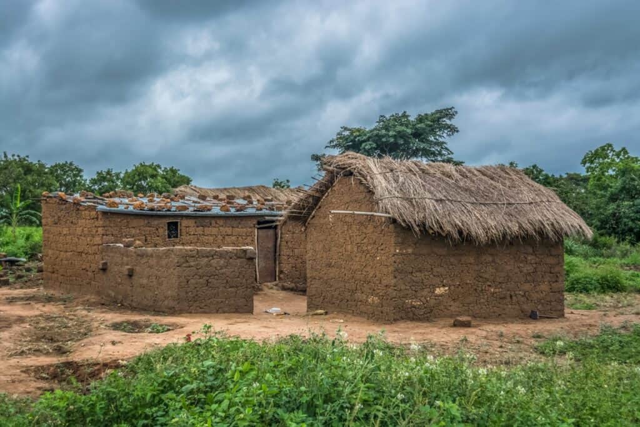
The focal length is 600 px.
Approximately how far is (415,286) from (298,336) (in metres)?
4.00

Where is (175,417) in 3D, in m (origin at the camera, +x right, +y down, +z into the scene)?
(-1.00, 1.41, 4.13)

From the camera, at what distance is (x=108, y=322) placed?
9.98 m

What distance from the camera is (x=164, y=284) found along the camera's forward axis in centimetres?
1090

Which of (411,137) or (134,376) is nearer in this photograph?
(134,376)

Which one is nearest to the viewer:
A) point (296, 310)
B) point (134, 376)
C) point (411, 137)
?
point (134, 376)

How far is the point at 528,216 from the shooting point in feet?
36.0

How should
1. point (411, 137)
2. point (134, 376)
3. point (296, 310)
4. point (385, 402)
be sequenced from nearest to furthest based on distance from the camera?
point (385, 402), point (134, 376), point (296, 310), point (411, 137)

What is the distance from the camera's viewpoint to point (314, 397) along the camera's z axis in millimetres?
4328

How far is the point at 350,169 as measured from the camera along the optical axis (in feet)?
36.2

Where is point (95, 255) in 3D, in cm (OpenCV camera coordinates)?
(-503, 94, 1344)

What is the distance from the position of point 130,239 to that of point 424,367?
10.4 metres

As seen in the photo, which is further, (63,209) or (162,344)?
(63,209)

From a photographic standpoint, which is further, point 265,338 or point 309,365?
point 265,338

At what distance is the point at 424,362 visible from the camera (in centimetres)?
506

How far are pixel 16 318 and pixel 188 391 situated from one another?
7018 mm

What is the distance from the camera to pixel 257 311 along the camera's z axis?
42.0 ft

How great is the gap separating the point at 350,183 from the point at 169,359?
243 inches

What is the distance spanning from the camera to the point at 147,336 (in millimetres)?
8633

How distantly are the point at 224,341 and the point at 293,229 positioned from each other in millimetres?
10287

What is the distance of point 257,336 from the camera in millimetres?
8391

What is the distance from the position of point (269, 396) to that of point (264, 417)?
0.17m

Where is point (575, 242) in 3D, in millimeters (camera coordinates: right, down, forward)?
(9873, 1112, 23219)
